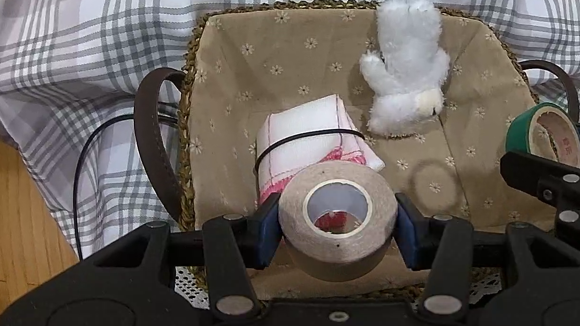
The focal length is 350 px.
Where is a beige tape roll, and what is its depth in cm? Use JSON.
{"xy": [351, 189], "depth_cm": 13.6}
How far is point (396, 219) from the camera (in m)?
0.13
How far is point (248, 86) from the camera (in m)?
0.26
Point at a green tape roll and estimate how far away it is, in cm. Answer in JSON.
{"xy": [524, 136], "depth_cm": 15.5}
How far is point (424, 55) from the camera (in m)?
0.25
